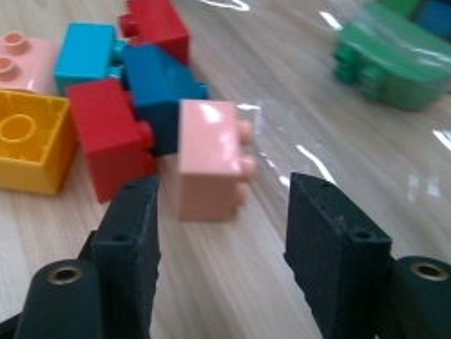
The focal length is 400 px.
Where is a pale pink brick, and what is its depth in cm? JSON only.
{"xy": [207, 162], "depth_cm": 12.5}
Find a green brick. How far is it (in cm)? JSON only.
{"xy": [395, 62], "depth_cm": 16.0}
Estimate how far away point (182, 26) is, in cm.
16.0
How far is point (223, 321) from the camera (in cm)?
12.9
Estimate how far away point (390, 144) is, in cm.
17.3
